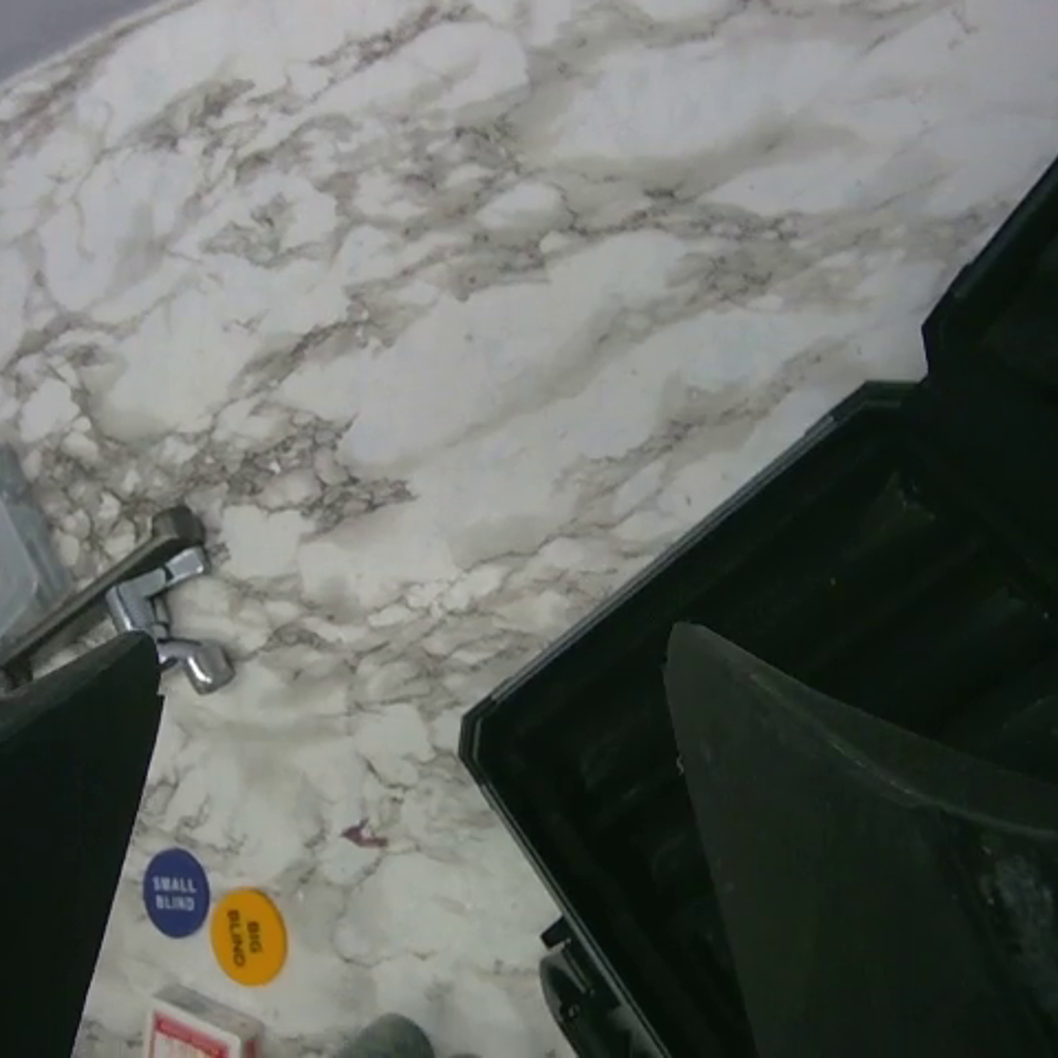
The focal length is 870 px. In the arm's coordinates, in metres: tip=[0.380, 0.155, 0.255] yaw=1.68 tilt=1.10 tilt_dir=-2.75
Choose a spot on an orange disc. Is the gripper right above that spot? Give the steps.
Orange disc: pixel (250, 931)
Spot straight below the gripper: (710, 659)
Gap right in the picture ≈ -0.244 m
Gap up in the picture ≈ -0.137 m
Picture right, in the arm's axes = (cos(yaw), sin(yaw)) = (cos(1.68), sin(1.68)) = (-0.109, 0.994)
Picture up, in the arm's axes = (-sin(yaw), cos(yaw)) = (-0.994, -0.109)
Move = gap right · picture right + gap up · picture up = -0.244 · (-0.109, 0.994) + (-0.137) · (-0.994, -0.109) = (0.163, -0.228) m
Goal = tip + move = (0.380, 0.155) + (0.163, -0.228) = (0.543, -0.073) m
Length of the move = √(0.163² + (-0.228)²) = 0.280 m
Lined up (within 0.02 m)? 0.280 ≥ 0.02, so no
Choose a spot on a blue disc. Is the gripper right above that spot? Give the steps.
Blue disc: pixel (177, 887)
Spot straight below the gripper: (710, 659)
Gap right in the picture ≈ -0.296 m
Gap up in the picture ≈ -0.120 m
Picture right, in the arm's axes = (cos(yaw), sin(yaw)) = (cos(1.68), sin(1.68)) = (-0.109, 0.994)
Picture up, in the arm's axes = (-sin(yaw), cos(yaw)) = (-0.994, -0.109)
Move = gap right · picture right + gap up · picture up = -0.296 · (-0.109, 0.994) + (-0.120) · (-0.994, -0.109) = (0.152, -0.281) m
Goal = tip + move = (0.380, 0.155) + (0.152, -0.281) = (0.532, -0.126) m
Length of the move = √(0.152² + (-0.281)²) = 0.319 m
Lined up (within 0.02 m)? 0.319 ≥ 0.02, so no
